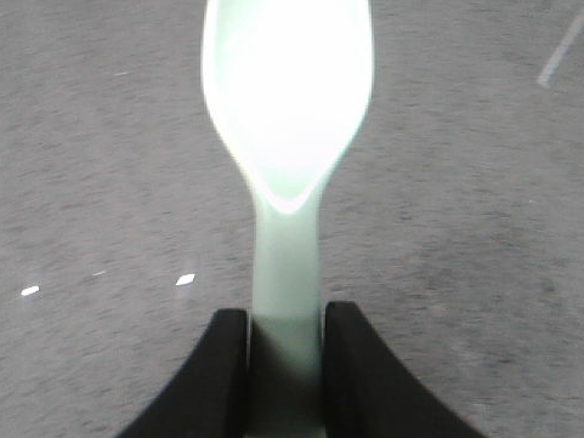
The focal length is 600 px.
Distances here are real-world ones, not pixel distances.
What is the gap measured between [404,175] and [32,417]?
0.308 m

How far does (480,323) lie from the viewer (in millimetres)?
422

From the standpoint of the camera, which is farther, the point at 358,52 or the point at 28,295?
the point at 28,295

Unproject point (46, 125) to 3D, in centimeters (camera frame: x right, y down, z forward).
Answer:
(-19.7, -7.5, 48.1)

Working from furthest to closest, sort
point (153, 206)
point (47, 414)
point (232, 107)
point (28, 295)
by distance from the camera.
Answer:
point (153, 206) > point (28, 295) > point (47, 414) > point (232, 107)

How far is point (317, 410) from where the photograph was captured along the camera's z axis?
12.3 centimetres

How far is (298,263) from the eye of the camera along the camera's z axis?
11.8 centimetres

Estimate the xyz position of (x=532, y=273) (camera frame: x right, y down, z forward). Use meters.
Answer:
(0.172, 0.039, 0.437)

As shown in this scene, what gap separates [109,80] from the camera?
50.2 centimetres

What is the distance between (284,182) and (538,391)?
1.134 feet

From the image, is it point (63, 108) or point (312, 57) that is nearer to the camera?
point (312, 57)

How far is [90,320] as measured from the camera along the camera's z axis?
1.356ft

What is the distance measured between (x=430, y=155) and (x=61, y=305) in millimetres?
295

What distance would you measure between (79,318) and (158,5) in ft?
0.963

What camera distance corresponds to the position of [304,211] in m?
0.121

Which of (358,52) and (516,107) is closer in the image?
(358,52)

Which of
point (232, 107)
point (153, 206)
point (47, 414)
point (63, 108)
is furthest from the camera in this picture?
point (63, 108)

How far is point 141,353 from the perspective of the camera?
1.330 feet

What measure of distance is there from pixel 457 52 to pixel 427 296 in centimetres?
22.5

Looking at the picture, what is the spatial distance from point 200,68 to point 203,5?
7.3cm

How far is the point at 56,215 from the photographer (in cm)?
44.6

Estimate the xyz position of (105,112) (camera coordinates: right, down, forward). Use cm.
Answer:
(-15.3, -8.8, 48.8)

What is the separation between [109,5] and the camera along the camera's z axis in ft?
1.769
